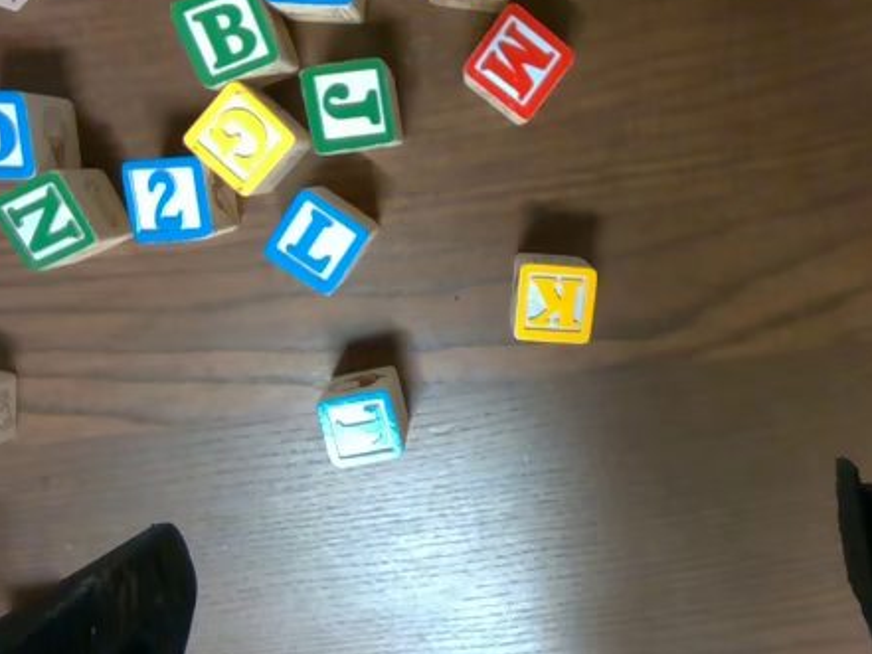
When adding a border on one side to centre the yellow cube @ (250,141), which side gets the border, left or right?
(A) right (B) left
B

Were the photo printed and hung upside down on a wall, which of the yellow cube @ (250,141) or the blue-faced cube @ (364,415) would be seen nearer the ceiling?
(A) the yellow cube (B) the blue-faced cube
B

